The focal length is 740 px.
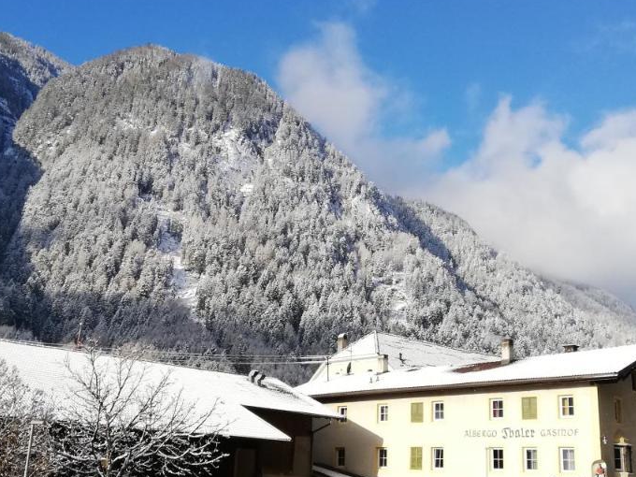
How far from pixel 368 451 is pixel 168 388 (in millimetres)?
16783

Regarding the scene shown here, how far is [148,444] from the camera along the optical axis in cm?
1982

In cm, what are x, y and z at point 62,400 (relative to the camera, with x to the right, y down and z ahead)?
(-1068, 681, 3045)

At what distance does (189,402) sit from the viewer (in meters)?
35.0

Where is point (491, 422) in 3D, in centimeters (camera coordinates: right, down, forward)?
(976, 1041, 4179)

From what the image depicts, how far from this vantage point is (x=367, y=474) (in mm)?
46889

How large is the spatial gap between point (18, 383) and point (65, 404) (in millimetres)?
10821

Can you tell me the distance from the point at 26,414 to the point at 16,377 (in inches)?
104

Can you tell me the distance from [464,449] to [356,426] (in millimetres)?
8459

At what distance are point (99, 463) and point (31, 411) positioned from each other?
9.05 feet

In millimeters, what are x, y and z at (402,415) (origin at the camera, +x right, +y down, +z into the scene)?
(5293, 11166, 46303)

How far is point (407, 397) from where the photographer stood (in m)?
46.4

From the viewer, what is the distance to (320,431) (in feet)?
165

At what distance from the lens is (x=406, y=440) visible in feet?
149

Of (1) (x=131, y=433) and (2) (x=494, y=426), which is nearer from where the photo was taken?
(1) (x=131, y=433)

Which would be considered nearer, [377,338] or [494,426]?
[494,426]

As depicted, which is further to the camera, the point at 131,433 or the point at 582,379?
the point at 582,379

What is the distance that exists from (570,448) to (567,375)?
371 centimetres

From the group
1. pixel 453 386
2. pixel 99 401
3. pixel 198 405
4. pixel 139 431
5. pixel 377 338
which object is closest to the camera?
pixel 99 401

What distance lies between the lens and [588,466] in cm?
3688

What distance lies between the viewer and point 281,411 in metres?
41.3

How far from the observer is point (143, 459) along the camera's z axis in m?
29.3

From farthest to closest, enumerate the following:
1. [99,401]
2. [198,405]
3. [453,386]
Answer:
1. [453,386]
2. [198,405]
3. [99,401]
